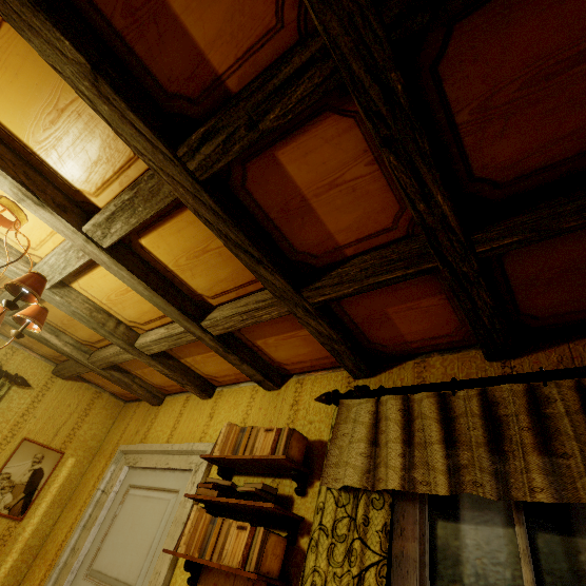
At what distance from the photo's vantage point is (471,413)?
151 cm

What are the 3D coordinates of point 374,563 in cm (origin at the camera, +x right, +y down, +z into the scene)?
(36, 118, 140)

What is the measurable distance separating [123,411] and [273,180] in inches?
150

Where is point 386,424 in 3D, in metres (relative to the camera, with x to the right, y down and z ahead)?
(0.49, 0.69, 1.72)

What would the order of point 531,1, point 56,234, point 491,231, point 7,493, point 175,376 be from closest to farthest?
point 531,1 < point 491,231 < point 56,234 < point 175,376 < point 7,493

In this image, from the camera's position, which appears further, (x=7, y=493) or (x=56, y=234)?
(x=7, y=493)

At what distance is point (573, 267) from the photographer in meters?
1.42

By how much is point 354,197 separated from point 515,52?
2.18ft

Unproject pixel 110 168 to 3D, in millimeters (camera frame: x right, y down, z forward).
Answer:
(-851, -580, 1639)

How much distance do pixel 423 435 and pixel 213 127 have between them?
160 cm

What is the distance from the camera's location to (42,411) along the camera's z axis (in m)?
3.58

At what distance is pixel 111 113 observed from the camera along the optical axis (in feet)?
4.25

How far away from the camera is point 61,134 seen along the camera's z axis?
157cm

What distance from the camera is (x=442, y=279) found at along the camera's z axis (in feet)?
5.41

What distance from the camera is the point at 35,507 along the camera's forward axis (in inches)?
131

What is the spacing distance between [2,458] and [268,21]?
4.21 meters

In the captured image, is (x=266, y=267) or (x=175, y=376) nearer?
(x=266, y=267)

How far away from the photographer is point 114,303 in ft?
8.35

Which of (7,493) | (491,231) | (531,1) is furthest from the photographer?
(7,493)

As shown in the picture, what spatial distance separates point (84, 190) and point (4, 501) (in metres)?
3.26

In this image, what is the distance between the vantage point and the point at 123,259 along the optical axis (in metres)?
1.98

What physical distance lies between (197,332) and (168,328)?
0.36 meters

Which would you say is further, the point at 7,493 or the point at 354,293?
the point at 7,493
